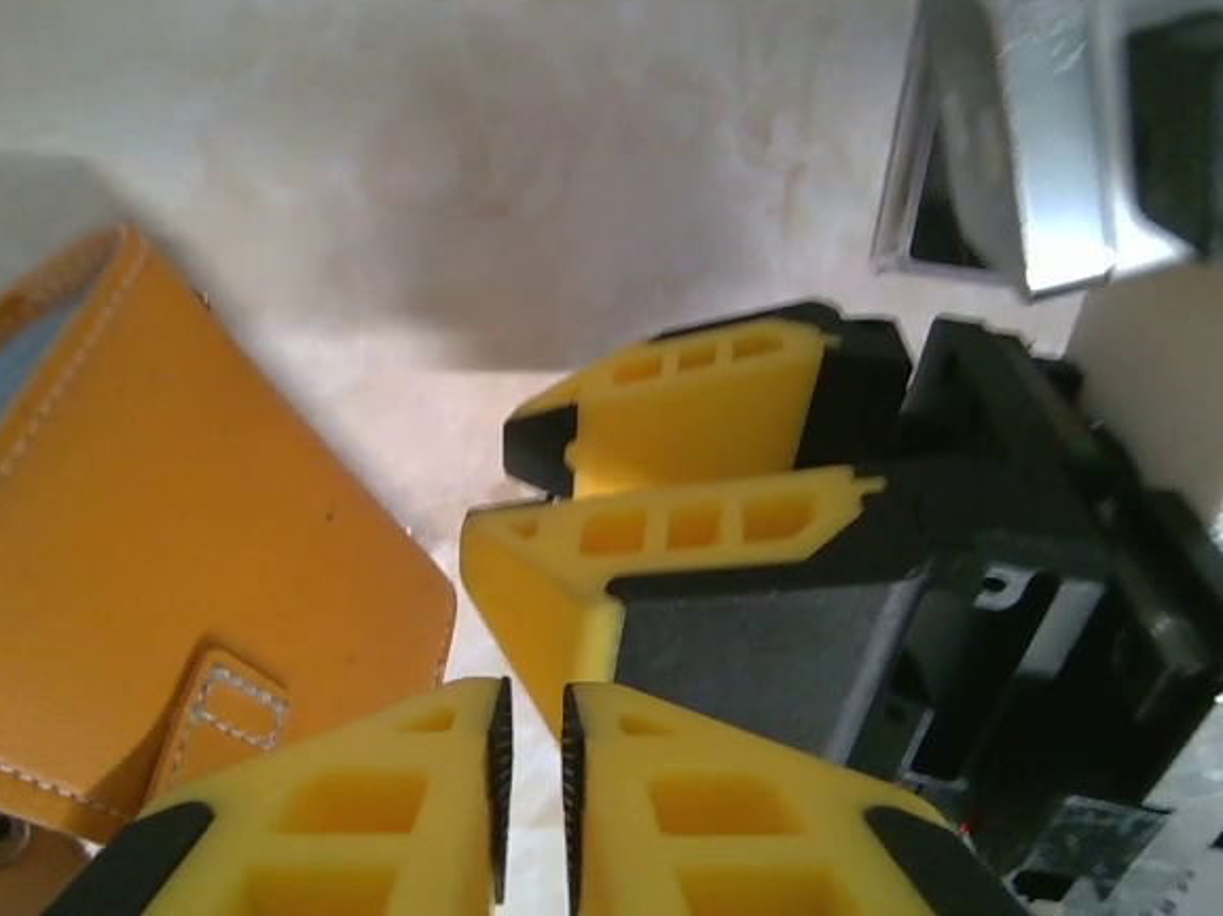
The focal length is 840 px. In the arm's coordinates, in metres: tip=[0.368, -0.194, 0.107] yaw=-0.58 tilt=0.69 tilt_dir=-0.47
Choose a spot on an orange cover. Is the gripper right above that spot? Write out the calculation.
Orange cover: pixel (149, 561)
Going straight down, the gripper lands at: (288, 499)
Offset right in the image ≈ -0.026 m
Offset up in the image ≈ 0.005 m (measured in the arm's xy plane; from this camera angle, the point appears below the landing spot)
Image right, in the arm's axes = (cos(yaw), sin(yaw)) = (cos(-0.58), sin(-0.58)) = (0.836, -0.548)
Image up, in the arm's axes = (-sin(yaw), cos(yaw)) = (0.548, 0.836)
Move = offset right × image right + offset up × image up = -0.026 × (0.836, -0.548) + 0.005 × (0.548, 0.836) = (-0.019, 0.018) m
Target = tip + move = (0.368, -0.194) + (-0.019, 0.018) = (0.349, -0.176) m
Distance to move = √((-0.019)² + 0.018²) = 0.026 m
Lined up (within 0.02 m)? 0.026 ≥ 0.02, so no
